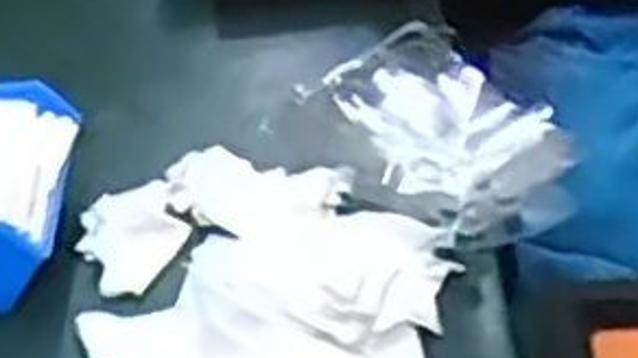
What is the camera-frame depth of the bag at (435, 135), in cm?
72.3
